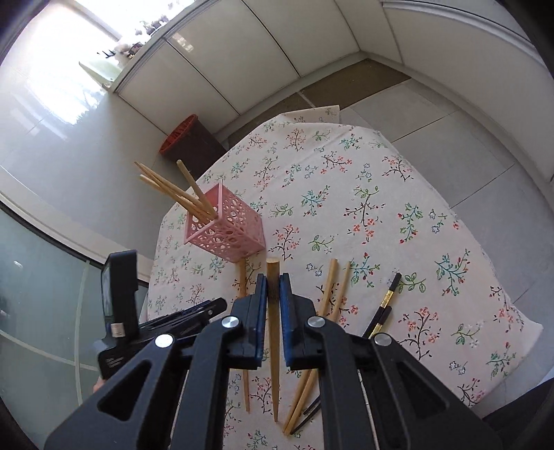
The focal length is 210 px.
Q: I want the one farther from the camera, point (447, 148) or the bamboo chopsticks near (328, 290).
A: Point (447, 148).
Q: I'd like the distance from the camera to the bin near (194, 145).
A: About 35.4 in.
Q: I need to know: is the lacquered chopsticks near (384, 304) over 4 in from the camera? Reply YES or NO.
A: YES.
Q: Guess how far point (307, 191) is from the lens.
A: About 13.1 in.
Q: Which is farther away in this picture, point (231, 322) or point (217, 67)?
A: Point (217, 67).
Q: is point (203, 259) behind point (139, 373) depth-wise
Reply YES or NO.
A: YES.
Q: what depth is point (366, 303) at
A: About 8.4 in.
